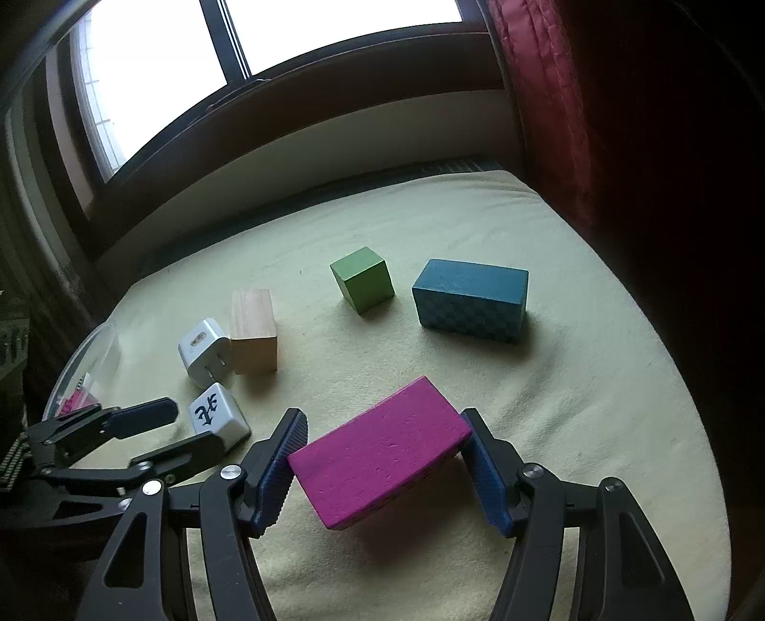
Q1. I need the width of the green cube at [362, 277].
A1. About 28 millimetres.

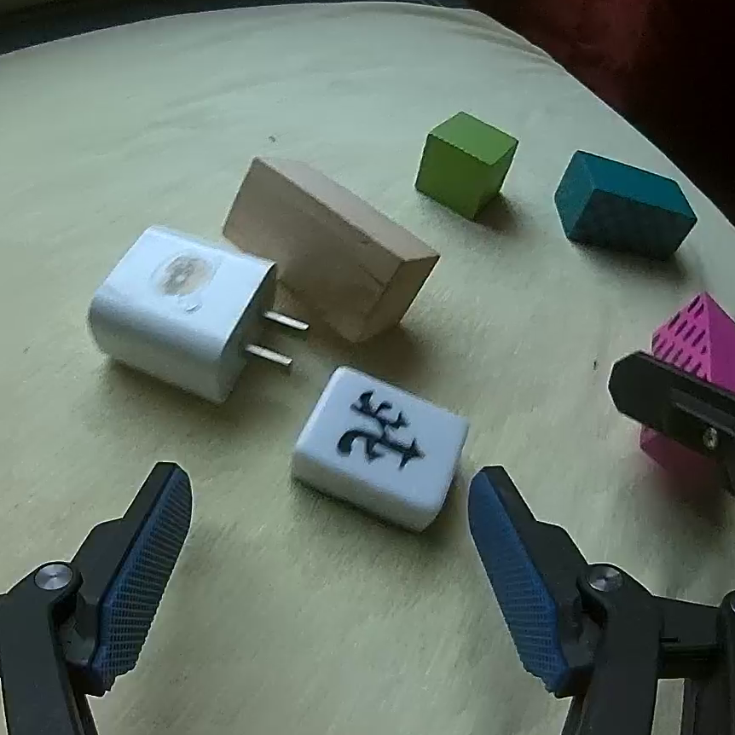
Q2. I need the width of the white tile.
A2. About 38 millimetres.

